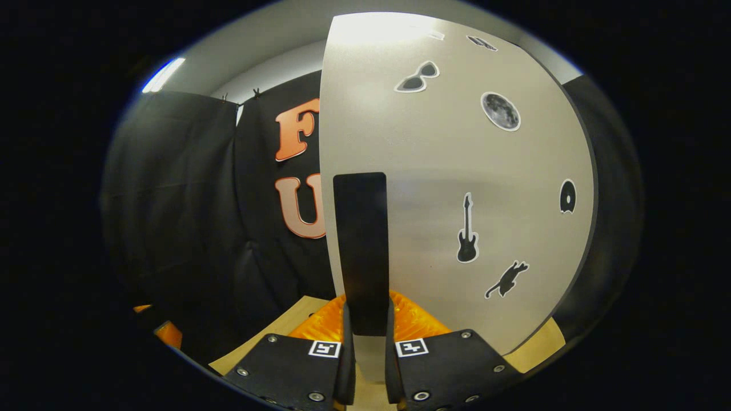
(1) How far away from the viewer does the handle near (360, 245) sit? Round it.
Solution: Approximately 12 cm.
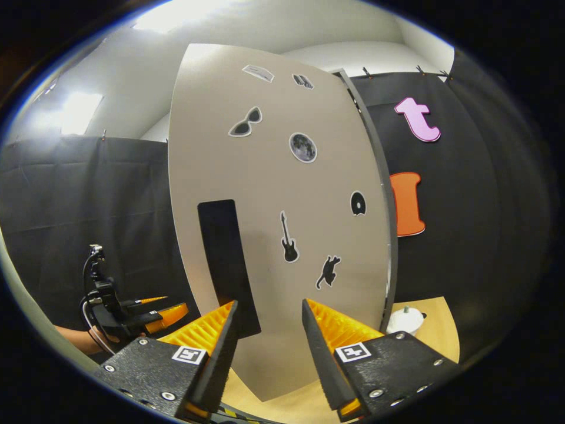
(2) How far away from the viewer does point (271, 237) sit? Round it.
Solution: Approximately 18 cm.
